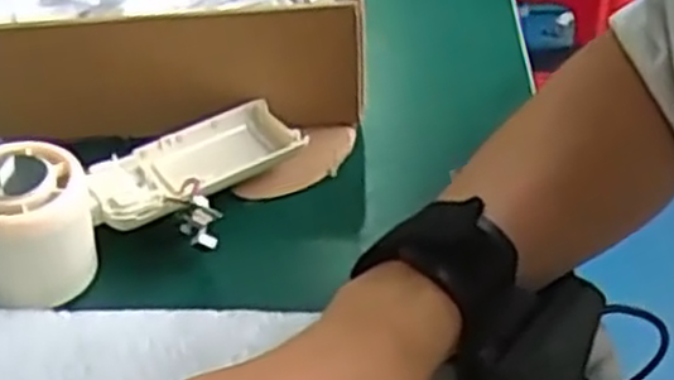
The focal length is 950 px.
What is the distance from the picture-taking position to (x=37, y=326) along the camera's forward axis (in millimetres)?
388

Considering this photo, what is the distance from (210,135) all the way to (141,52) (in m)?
0.05

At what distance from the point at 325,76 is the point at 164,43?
8.1cm

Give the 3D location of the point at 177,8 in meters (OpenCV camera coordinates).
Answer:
(-0.085, -0.096, 0.504)

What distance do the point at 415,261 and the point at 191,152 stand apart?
0.569 ft

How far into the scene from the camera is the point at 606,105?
1.300ft

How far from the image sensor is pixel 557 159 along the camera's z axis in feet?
1.26

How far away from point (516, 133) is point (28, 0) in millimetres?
263

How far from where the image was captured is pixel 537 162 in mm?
386

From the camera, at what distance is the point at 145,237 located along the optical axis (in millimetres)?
432

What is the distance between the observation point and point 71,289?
41.4 cm

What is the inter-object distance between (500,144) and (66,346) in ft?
0.65

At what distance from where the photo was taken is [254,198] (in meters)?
0.46

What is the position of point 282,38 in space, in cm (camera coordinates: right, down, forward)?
(-2.7, -7.3, 46.3)

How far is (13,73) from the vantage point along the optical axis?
46.7 cm

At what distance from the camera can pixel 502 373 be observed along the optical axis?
0.33 metres

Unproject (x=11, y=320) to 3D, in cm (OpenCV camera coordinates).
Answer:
(-13.6, 5.4, 38.9)
